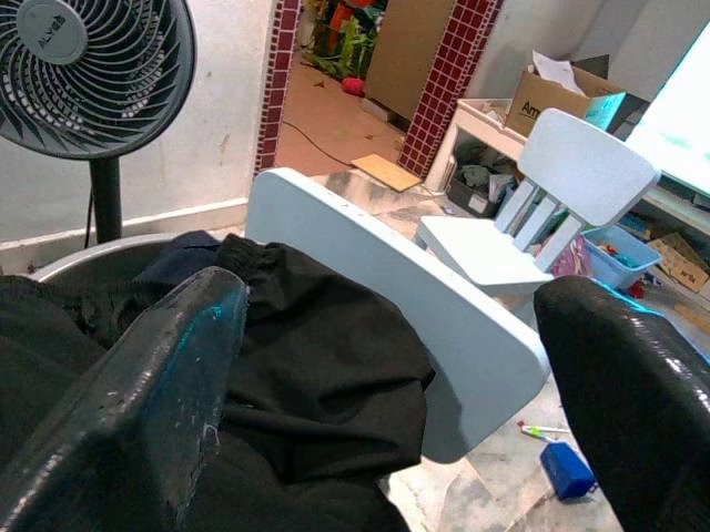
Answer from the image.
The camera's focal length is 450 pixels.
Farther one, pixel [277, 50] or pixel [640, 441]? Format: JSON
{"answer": "pixel [277, 50]"}
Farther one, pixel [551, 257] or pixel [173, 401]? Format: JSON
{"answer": "pixel [551, 257]"}
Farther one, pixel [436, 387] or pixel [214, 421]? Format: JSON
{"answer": "pixel [436, 387]"}
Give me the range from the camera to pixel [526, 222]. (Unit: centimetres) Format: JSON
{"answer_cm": 132.7}
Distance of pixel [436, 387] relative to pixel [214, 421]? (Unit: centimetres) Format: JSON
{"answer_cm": 40.6}
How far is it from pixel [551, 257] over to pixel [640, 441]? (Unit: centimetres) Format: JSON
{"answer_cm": 126.6}
